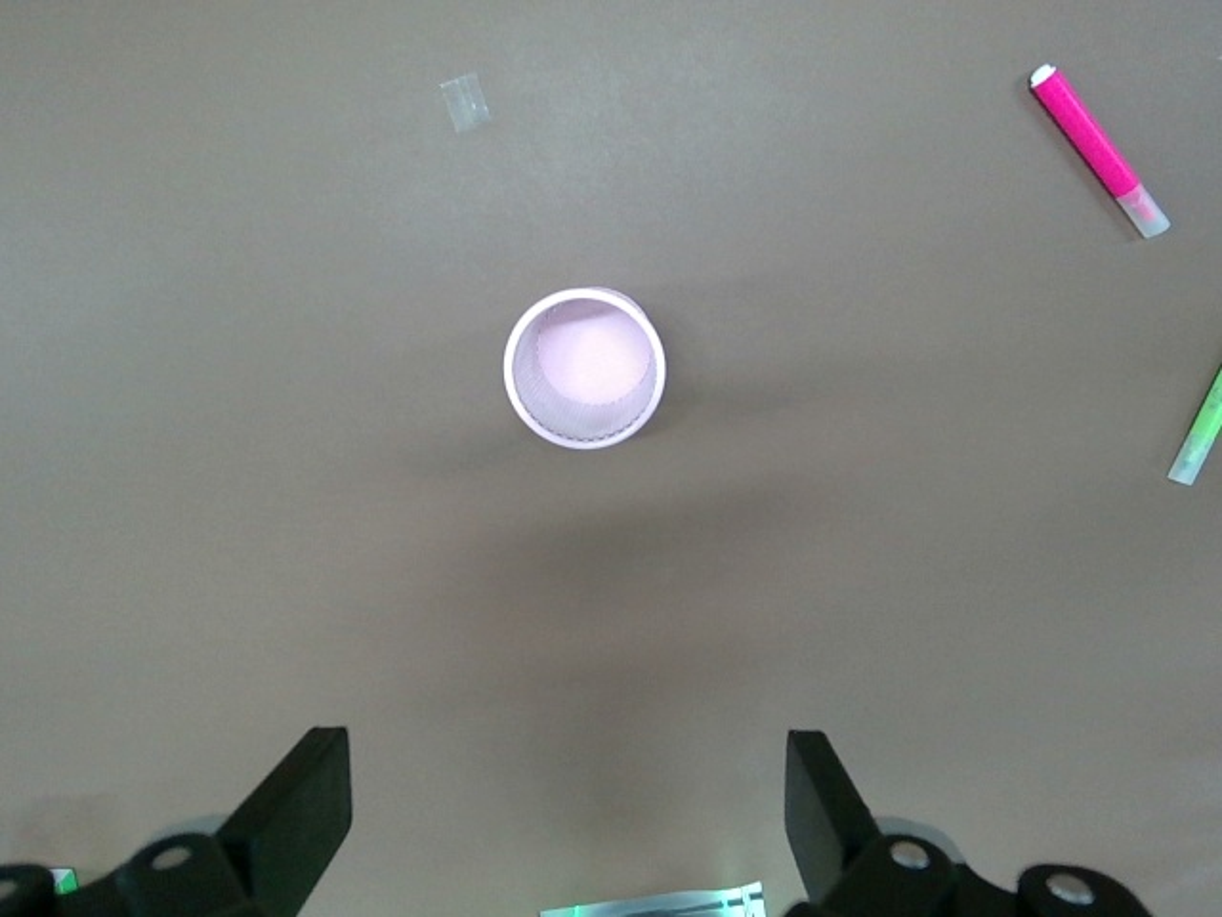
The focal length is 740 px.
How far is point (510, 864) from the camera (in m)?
0.62
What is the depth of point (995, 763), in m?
0.59
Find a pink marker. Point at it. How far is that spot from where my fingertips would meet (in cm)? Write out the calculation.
Where the fingertips would meet: pixel (570, 746), depth ≈ 16.4 cm
Pink marker: pixel (1051, 85), depth ≈ 44.5 cm
Forward = object depth - fingertip depth = 44.5 - 16.4 = 28.1 cm
Right of the fingertips ≈ 27.4 cm
Down from the fingertips ≈ -29.4 cm
Straight-line distance = √(forward² + right² + down²) = √(28.1² + 27.4² + (-29.4)²) = 49.0 cm
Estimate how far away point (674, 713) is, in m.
0.58
